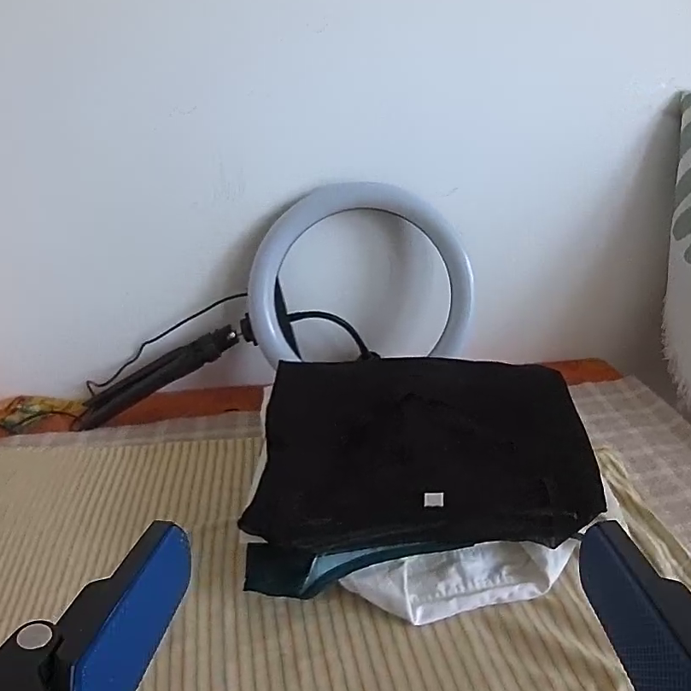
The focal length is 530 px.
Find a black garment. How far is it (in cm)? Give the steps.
Location: (368, 442)
Endpoints: (267, 459), (590, 448)
Size in pixels = sqrt((590 - 267)**2 + (459 - 448)**2) = 323 px
Actual size ~ 23.4 cm
Distance from the camera = focal length * actual size / size in pixels = 530 * 23.4 / 323 = 38.4 cm
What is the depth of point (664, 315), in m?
0.635
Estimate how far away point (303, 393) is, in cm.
43.0
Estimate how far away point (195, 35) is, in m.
0.430
